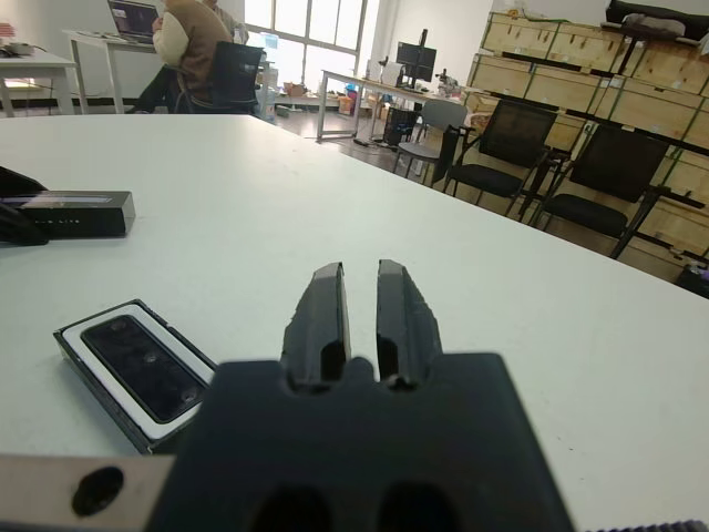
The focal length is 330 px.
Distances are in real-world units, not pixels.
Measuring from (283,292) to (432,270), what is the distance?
17.5 cm

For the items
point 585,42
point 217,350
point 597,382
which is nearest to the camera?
point 217,350

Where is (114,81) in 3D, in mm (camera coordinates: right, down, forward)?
(-1716, -1383, 2194)

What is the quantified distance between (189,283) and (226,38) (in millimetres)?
2484

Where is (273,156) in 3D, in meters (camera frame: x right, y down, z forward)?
(-0.181, -0.247, 0.637)

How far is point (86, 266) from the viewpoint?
0.27 m

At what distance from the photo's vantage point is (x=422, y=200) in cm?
59.0

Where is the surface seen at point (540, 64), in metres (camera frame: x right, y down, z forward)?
(1.405, -1.775, 2.634)

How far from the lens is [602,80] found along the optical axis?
2.37 m

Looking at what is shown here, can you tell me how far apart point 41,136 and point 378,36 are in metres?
5.40

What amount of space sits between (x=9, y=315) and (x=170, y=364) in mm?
132

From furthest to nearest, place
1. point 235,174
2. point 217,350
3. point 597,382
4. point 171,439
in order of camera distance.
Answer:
point 235,174 > point 597,382 > point 217,350 > point 171,439

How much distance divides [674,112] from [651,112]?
0.417ft

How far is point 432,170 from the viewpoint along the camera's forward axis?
9.562 ft

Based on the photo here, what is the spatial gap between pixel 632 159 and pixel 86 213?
111.73 inches

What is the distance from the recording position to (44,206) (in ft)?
0.91

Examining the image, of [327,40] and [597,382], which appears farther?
[327,40]

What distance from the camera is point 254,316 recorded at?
0.852 feet

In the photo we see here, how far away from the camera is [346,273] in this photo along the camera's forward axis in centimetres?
34.1

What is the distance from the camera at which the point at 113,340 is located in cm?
19.1

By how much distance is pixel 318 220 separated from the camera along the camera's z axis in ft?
1.44

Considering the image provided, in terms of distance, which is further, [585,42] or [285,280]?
[585,42]

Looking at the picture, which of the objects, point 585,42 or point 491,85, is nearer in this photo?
point 585,42
